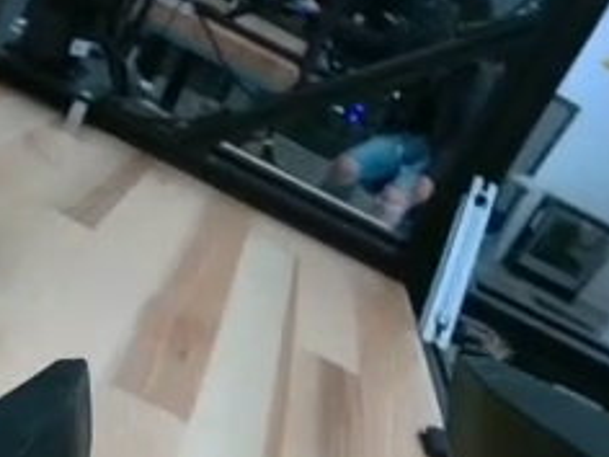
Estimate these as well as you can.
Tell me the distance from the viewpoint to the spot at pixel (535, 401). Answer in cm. 9.3 cm
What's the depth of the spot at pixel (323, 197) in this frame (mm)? 750 mm
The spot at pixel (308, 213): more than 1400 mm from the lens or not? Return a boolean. False
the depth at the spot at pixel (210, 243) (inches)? 22.8 in
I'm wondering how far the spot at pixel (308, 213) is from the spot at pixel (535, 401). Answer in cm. 63.5 cm
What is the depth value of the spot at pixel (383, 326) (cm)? 60.9 cm
